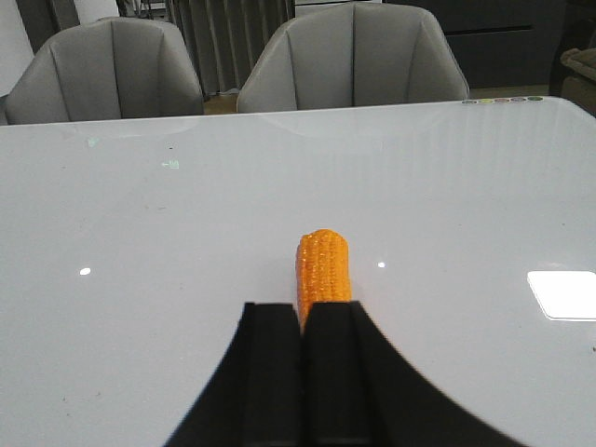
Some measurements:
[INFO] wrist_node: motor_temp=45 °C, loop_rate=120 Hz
(1) Does the surface at (60, 109) fall at a range of less than 0.75m from the camera? True or false?
Solution: False.
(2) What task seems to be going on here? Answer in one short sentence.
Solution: The gripper seems to be reaching for an object on the table to pick it up.
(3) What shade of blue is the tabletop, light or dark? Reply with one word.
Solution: White
(4) Judging from the image, how far is the surface at (569, 136) from the corn at (323, 265)? [m] Leave out the unit.
Solution: 0.509
(5) depth of the corn at (323, 265)
[m] Leave out the unit.
Solution: 0.363
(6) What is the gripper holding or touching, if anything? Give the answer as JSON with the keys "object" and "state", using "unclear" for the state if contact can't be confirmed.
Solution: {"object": "bumpy orange corn-like object", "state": "unclear"}
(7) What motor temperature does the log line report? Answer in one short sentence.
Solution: The log line reports a motor temperature of 45 °C.
